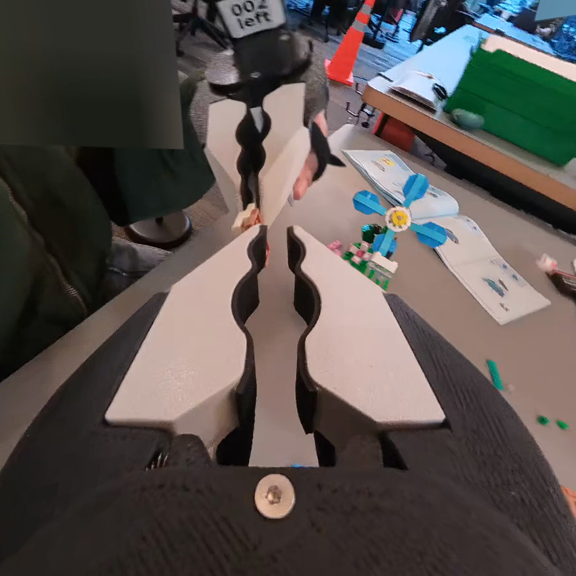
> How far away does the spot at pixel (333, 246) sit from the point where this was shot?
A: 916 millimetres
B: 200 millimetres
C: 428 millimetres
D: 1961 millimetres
C
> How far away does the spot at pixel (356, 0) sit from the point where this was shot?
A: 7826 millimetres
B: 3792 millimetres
B
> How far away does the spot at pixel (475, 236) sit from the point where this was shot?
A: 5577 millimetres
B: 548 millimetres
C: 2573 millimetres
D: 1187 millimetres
B
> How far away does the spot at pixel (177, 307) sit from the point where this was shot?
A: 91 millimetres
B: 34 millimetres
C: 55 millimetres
A
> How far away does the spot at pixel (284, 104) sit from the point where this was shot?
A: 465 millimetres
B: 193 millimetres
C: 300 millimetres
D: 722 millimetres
B
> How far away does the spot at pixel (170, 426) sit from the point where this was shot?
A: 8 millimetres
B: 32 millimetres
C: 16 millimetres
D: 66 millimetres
D
